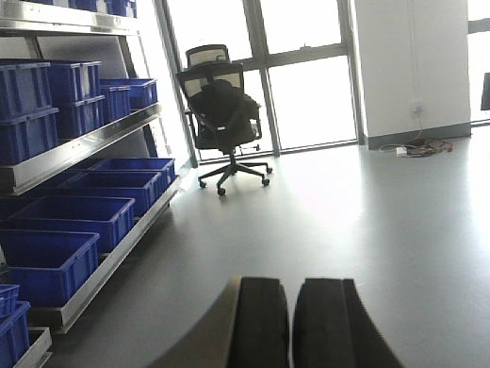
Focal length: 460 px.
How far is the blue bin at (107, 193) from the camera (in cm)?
260.5
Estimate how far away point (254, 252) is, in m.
2.534
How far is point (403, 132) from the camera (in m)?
4.194
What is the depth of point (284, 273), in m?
2.244
